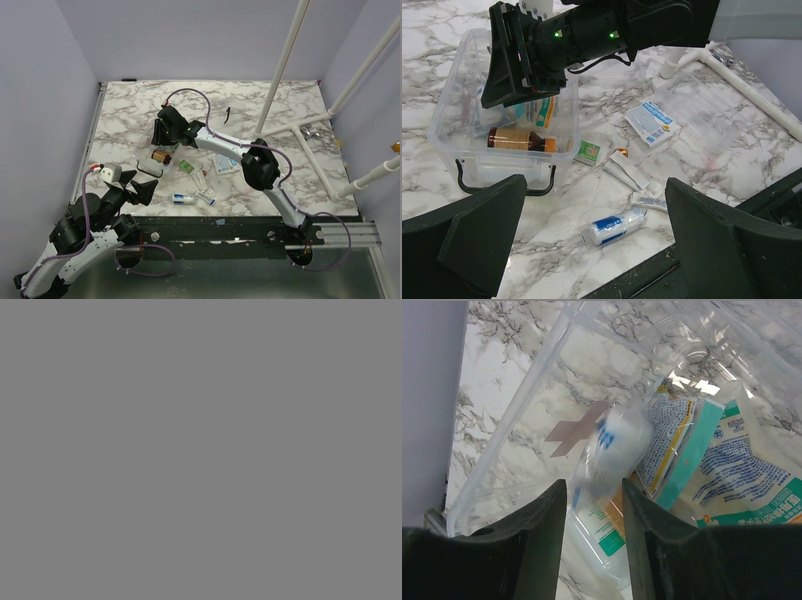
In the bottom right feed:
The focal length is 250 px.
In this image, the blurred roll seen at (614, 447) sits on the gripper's right.
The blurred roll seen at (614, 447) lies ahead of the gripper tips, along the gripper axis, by 24 mm.
